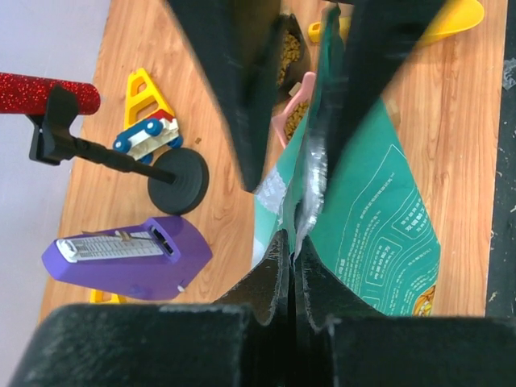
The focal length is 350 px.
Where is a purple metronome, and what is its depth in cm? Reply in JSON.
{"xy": [140, 261], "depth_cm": 42.9}
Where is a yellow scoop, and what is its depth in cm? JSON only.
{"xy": [454, 18], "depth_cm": 41.4}
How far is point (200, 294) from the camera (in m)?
0.521
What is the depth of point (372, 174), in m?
0.184
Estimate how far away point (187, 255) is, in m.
0.479
